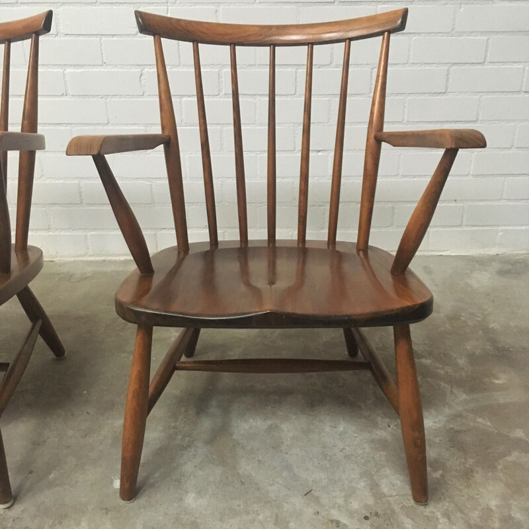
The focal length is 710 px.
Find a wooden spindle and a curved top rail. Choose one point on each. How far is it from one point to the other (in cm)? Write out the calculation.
Wooden spindle: pixel (372, 149), depth ≈ 139.9 cm
Curved top rail: pixel (271, 30), depth ≈ 145.0 cm
Gap across the image ≈ 32.0 cm
Depth gap = 145.0 - 139.9 = 5.1 cm
Total distance = √(gap across the image² + depth gap²) = √(32.0² + 5.1²) = 32.4 cm
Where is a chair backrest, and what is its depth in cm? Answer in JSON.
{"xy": [270, 41], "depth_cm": 145.1}
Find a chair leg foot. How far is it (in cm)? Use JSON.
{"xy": [410, 413], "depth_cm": 119.5}
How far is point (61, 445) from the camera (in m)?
1.347
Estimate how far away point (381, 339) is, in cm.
173.3
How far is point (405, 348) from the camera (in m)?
1.195
